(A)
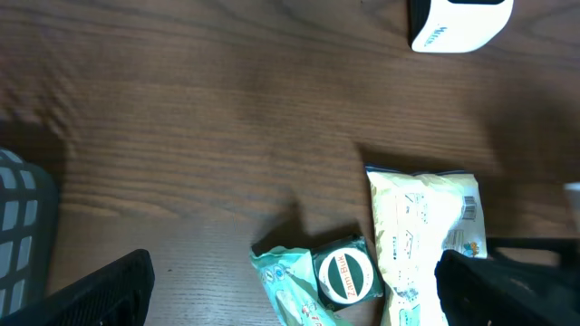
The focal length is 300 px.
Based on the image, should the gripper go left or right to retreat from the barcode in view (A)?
left
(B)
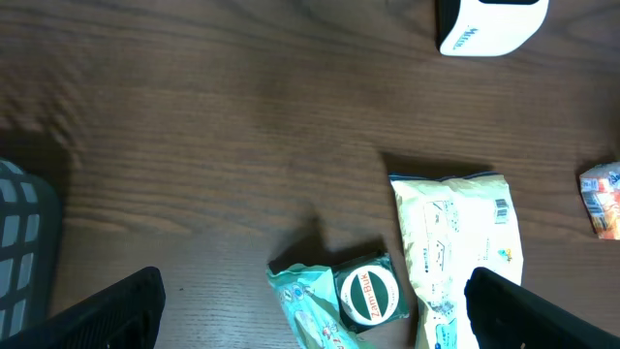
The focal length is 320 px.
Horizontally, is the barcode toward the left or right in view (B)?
right
